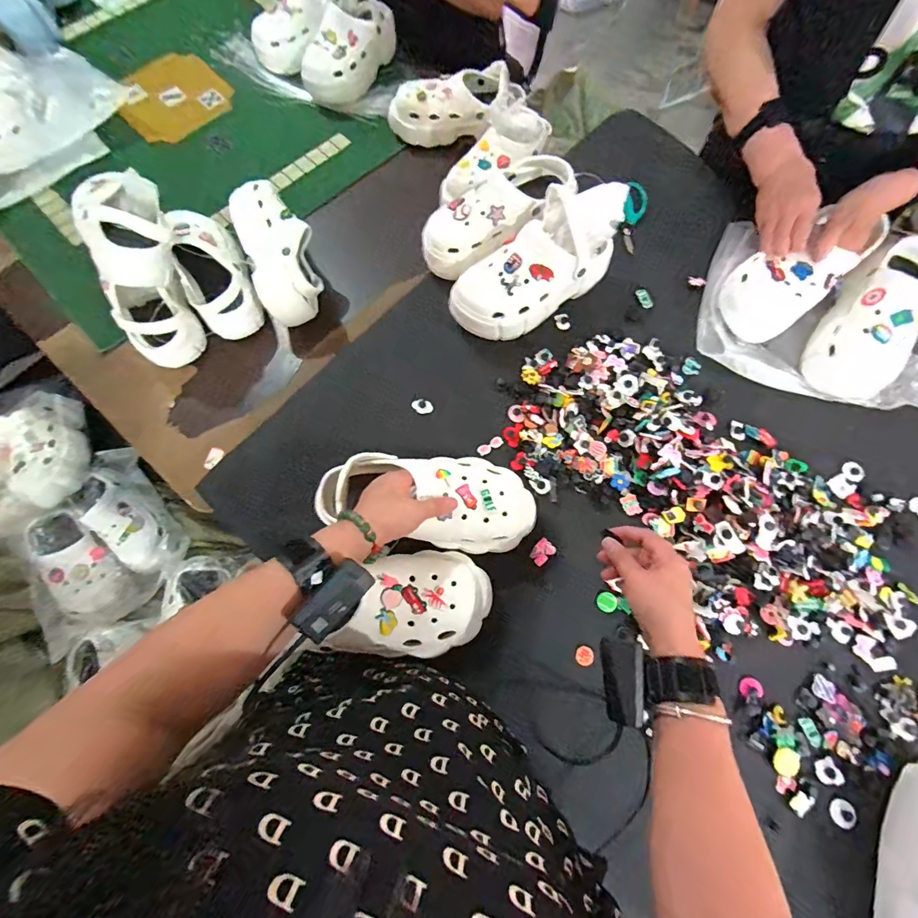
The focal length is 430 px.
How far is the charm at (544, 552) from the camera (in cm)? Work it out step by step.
Opposite edges: (533, 562), (552, 543)
Real size ≈ 3.6 cm
Size in the image = √((552 − 533)² + (562 − 543)²) = 27 px
Depth = focal length × real size ÷ size in the image = 430 × 3.6 ÷ 27 = 57.3 cm
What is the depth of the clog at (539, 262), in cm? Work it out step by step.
Opposite edges: (473, 334), (624, 183)
Real size ≈ 31.3 cm
Size in the image = √((624 − 473)² + (334 − 183)²) = 214 px
Depth = focal length × real size ÷ size in the image = 430 × 31.3 ÷ 214 = 62.9 cm
